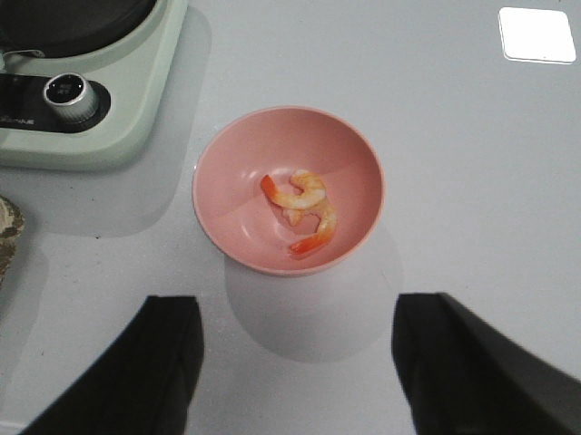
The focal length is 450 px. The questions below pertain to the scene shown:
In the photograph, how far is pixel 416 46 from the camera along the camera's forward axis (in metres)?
0.45

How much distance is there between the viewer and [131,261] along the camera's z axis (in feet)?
1.15

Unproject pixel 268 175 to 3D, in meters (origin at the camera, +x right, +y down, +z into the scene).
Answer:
(-0.016, -0.026, 0.362)

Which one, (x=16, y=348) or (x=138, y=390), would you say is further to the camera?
(x=16, y=348)

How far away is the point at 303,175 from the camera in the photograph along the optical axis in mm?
361

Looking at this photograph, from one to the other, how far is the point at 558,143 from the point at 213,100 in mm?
310

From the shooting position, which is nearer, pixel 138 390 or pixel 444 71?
pixel 138 390

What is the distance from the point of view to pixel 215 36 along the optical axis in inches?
17.95

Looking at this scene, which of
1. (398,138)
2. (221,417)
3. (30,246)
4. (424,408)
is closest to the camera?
(424,408)

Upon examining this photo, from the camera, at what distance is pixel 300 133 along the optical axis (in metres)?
0.35

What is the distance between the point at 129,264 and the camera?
1.144 ft

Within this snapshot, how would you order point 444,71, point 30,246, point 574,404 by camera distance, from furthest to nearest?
point 444,71, point 30,246, point 574,404

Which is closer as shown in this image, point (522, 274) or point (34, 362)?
point (34, 362)

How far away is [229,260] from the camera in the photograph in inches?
13.74

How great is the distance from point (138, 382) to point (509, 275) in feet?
1.06

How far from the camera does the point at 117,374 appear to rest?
85mm

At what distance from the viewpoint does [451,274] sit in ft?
1.12

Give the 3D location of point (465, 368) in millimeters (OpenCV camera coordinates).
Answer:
(35, 32, 88)

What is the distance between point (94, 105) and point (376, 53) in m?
0.27

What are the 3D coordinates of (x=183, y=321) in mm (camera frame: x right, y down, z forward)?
(-23, 26, 101)

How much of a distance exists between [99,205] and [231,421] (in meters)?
0.20

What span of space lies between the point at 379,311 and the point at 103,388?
271 mm

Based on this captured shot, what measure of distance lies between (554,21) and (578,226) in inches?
9.19
